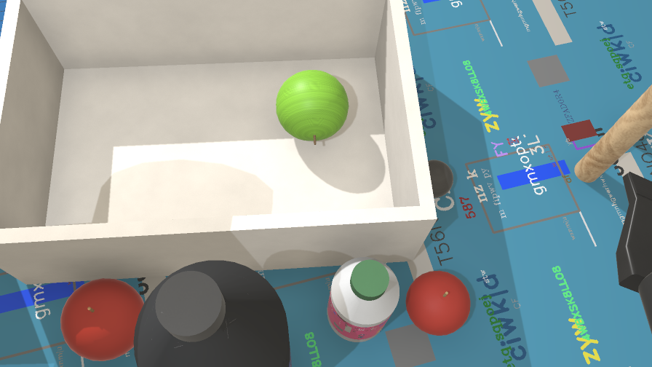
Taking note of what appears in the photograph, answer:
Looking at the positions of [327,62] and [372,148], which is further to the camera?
[327,62]

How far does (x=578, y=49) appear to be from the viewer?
72.9 centimetres

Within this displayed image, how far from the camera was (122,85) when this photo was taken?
0.68m

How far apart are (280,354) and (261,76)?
41.6cm

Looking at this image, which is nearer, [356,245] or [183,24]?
[356,245]

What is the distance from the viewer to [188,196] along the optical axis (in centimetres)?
62.8

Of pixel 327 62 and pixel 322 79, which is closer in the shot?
pixel 322 79

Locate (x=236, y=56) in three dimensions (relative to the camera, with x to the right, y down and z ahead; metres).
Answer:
(-0.101, -0.144, 0.687)

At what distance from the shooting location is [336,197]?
63.4 centimetres

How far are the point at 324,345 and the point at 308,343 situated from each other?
0.01 metres

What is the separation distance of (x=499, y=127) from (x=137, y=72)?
414mm

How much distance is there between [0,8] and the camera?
64.65 inches

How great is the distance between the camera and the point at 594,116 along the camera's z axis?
692 mm

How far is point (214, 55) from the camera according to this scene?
2.241 feet

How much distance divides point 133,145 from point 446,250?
0.35m

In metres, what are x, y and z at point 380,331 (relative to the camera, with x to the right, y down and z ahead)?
(0.053, 0.143, 0.582)

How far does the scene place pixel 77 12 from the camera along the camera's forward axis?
60.2 cm

